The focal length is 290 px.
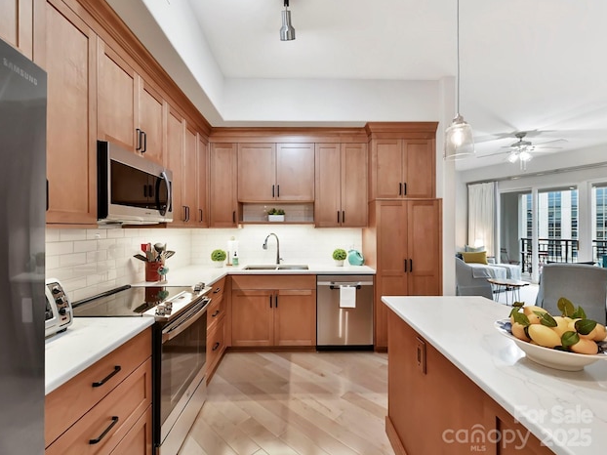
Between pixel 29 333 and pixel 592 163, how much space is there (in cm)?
759

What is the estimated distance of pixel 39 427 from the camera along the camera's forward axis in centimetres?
69

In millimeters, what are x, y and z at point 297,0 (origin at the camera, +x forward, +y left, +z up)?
(2087, 45, 1612)

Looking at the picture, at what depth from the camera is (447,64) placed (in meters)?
2.89

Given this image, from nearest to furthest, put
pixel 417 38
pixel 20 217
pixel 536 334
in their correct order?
pixel 20 217 → pixel 536 334 → pixel 417 38

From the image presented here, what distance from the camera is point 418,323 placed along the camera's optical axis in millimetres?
1357

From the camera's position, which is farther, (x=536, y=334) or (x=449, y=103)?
(x=449, y=103)

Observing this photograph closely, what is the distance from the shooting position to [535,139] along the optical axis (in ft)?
16.6

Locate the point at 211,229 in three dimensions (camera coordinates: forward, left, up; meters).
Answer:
(3.71, 1.17, -0.03)

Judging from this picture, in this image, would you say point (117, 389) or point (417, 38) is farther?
point (417, 38)

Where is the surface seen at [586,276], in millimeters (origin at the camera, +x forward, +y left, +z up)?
(3054, -2949, -513)

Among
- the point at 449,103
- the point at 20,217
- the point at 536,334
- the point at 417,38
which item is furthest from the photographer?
the point at 449,103

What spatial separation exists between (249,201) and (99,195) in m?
2.03

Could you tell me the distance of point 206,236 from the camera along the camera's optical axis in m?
3.70

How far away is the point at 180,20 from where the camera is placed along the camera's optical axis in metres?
1.95

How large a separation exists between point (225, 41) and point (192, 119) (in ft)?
2.60

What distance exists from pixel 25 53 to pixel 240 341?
2.81 m

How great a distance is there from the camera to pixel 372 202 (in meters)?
3.37

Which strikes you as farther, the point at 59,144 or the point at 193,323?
the point at 193,323

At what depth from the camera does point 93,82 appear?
4.85ft

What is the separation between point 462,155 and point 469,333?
1217mm

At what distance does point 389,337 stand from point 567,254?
6490 millimetres

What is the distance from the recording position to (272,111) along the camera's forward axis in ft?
10.5
